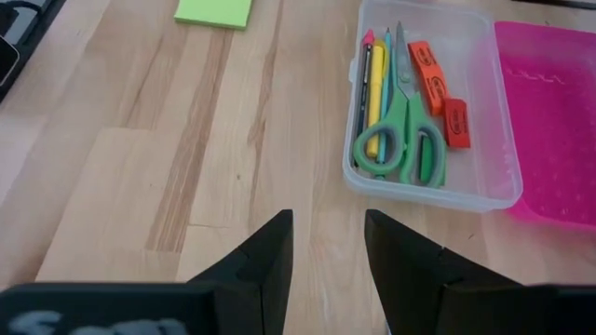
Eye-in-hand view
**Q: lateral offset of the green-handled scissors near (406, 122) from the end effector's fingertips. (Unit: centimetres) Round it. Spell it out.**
Eight centimetres right

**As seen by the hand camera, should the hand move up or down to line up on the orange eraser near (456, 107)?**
Up

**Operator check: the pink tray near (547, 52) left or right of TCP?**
Right

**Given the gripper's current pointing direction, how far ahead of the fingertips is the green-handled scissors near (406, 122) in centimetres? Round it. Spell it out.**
Seventeen centimetres

